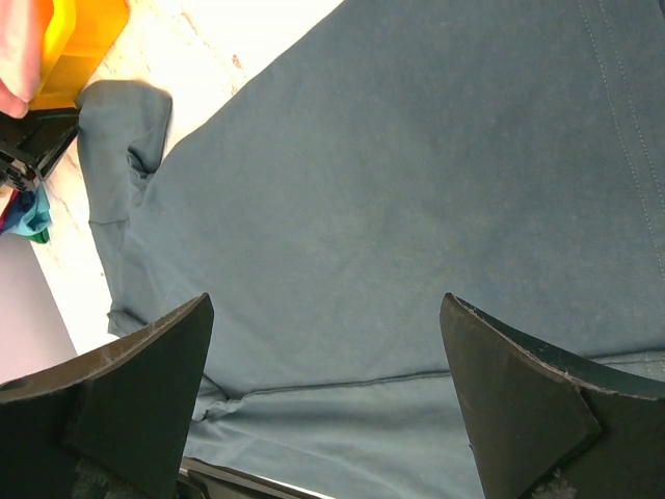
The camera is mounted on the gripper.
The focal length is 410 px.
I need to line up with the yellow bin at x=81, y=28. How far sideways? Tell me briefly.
About 8.0 in left.
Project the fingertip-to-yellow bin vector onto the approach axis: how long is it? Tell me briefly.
About 10.9 in, forward only.
